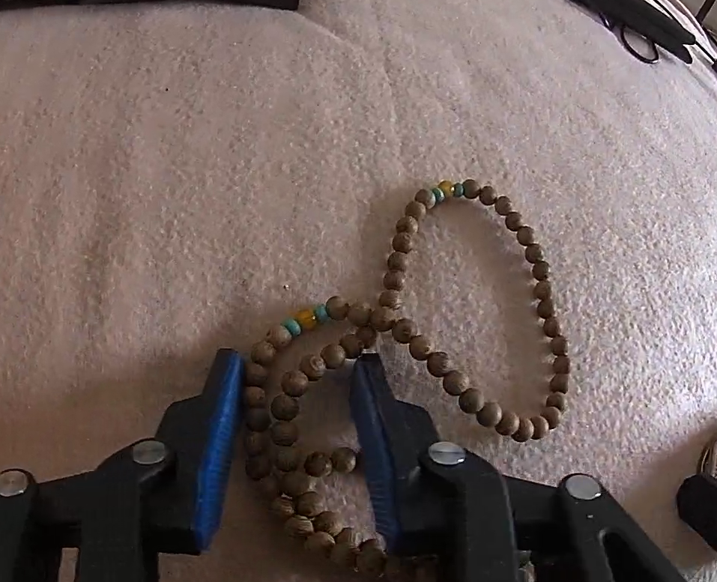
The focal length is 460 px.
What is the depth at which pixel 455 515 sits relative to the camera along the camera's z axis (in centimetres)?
6.8

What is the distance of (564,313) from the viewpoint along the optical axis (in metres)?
0.145

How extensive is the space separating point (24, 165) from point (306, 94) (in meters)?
0.108

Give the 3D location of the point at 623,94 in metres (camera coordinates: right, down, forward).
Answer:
(0.160, -0.108, 0.221)

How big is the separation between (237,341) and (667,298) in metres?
0.166

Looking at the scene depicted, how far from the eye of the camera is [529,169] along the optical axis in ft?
0.559

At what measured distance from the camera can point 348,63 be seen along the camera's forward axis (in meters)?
0.176

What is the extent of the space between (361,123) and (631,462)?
154mm

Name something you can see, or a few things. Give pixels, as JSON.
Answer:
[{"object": "wooden bead strand", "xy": [479, 314]}]

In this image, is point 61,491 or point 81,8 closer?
point 61,491

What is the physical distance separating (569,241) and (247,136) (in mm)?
122

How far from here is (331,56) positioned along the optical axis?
0.578 feet

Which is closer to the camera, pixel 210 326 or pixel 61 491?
pixel 61 491

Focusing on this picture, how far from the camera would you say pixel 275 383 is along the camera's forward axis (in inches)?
4.61

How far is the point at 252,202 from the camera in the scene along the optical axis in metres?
0.138

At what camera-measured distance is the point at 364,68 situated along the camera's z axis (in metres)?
0.176

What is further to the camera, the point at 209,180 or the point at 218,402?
the point at 209,180

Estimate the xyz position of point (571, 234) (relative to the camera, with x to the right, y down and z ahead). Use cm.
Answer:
(8.1, -1.9, 16.1)
